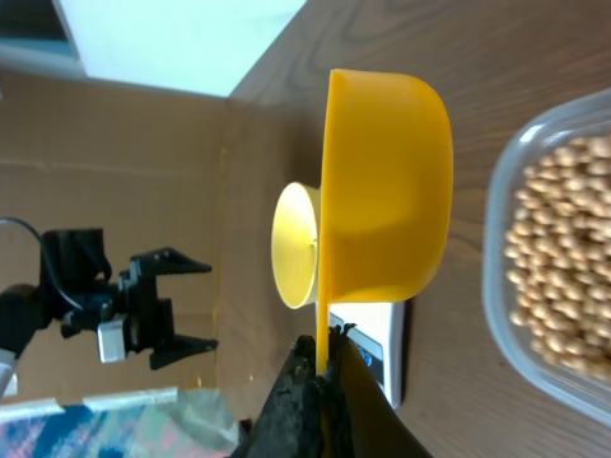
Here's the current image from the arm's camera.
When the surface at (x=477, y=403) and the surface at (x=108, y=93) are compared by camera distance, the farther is the surface at (x=108, y=93).
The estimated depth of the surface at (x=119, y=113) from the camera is 102.2 centimeters.
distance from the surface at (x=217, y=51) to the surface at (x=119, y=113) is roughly 35.5 centimeters
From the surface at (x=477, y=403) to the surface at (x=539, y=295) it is 14.8 centimeters.
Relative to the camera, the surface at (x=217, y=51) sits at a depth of 82.3 centimeters.
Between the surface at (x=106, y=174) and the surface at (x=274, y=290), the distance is 59.4 centimeters.
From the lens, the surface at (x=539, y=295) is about 17.4 centimeters away.
